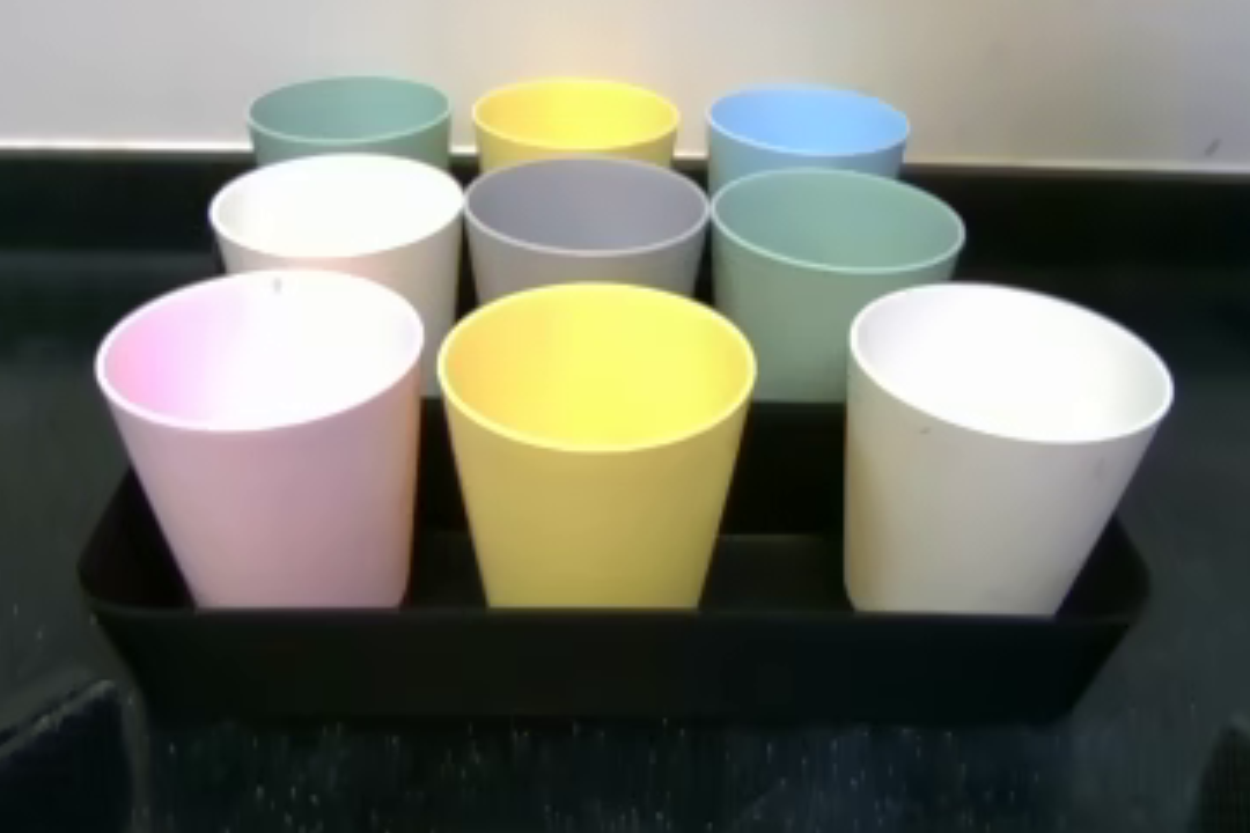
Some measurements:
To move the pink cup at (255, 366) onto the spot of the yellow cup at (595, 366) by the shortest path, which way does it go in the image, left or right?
right
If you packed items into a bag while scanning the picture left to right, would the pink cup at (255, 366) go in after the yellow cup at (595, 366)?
no
